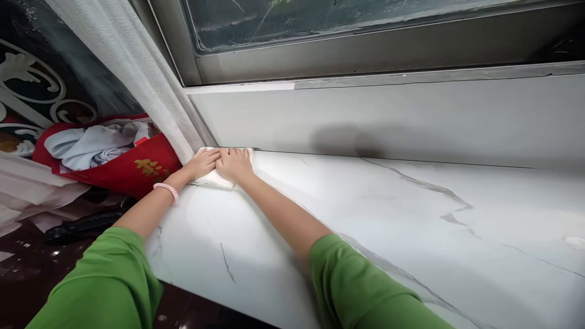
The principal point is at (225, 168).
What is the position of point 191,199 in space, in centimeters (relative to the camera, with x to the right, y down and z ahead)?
(-7.7, 9.4, 33.2)

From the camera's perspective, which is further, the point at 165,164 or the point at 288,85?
the point at 165,164

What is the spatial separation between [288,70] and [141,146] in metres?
0.413

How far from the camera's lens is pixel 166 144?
0.357m

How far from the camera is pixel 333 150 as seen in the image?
39.3 cm

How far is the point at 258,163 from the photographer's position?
38.9cm

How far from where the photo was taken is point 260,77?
1.224 feet

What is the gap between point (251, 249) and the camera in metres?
0.239

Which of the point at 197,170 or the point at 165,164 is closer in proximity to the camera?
the point at 197,170

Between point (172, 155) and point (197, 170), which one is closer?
point (197, 170)

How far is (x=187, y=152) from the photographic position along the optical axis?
426mm

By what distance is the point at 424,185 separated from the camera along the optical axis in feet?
0.970

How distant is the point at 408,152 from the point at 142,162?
0.615m

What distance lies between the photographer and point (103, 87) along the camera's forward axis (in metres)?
0.360

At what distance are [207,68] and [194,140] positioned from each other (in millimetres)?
249

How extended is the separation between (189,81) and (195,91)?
0.396ft

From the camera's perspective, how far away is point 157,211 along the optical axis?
0.262 m

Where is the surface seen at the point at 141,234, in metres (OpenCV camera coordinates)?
(-0.139, 0.146, 0.241)

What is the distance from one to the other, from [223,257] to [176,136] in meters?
0.348

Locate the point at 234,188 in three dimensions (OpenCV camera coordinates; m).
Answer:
(0.020, 0.061, 0.329)

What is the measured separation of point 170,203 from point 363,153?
1.634 ft
